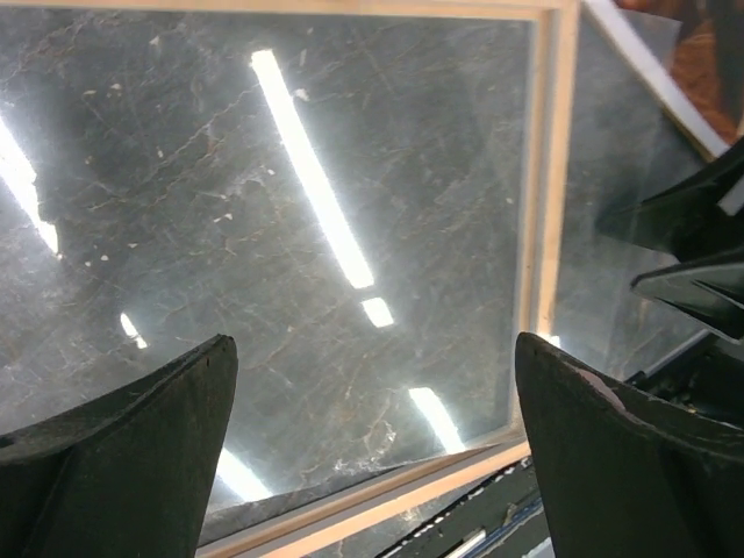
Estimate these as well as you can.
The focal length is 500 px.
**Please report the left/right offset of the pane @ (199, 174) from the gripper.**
left: 3.3 in

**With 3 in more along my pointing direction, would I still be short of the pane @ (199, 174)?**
yep

